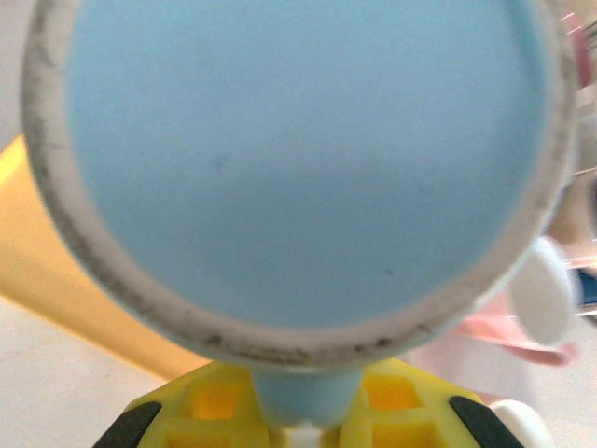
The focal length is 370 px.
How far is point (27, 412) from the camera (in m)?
0.219
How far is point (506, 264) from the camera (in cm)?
4.7
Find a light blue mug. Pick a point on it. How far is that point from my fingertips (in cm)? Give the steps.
Where the fingertips would meet: at (305, 360), depth ≈ 9.4 cm
Light blue mug: at (298, 159), depth ≈ 4.8 cm
Forward = object depth - fingertip depth = 4.8 - 9.4 = -4.6 cm
Right of the fingertips ≈ -0.2 cm
Down from the fingertips ≈ -4.3 cm
Straight-line distance = √(forward² + right² + down²) = √((-4.6)² + (-0.2)² + (-4.3)²) = 6.3 cm
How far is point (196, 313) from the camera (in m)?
0.045
